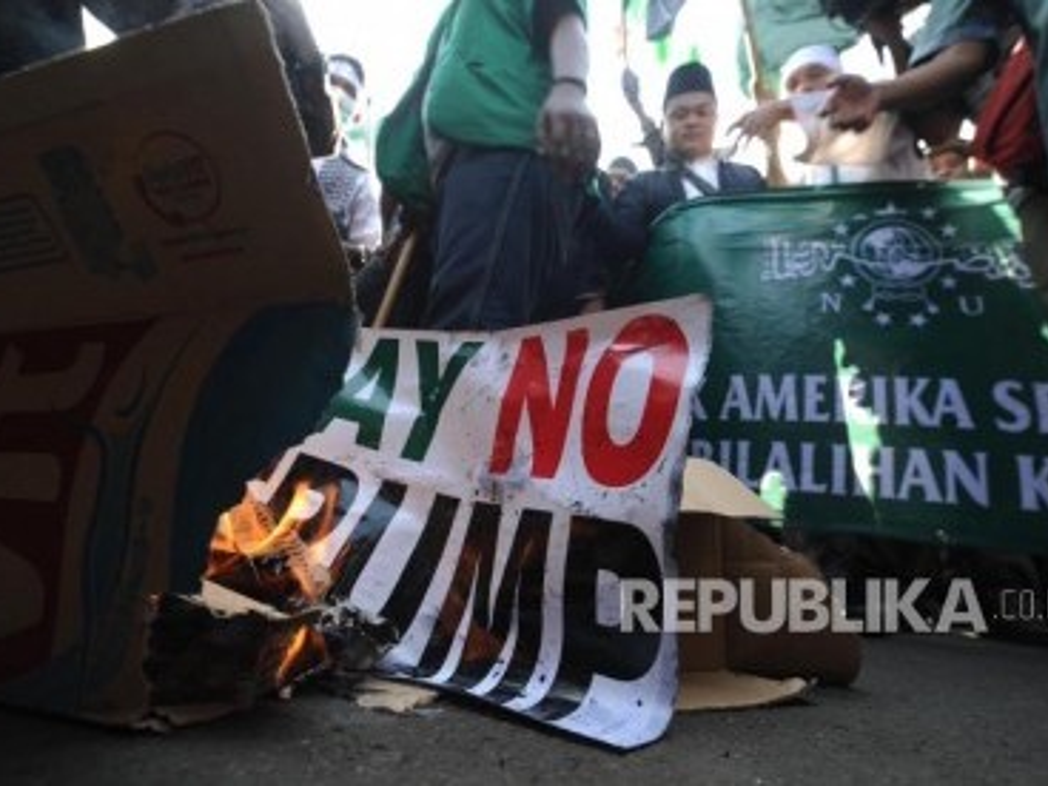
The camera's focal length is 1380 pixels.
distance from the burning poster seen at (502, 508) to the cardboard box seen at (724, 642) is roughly 0.9 feet
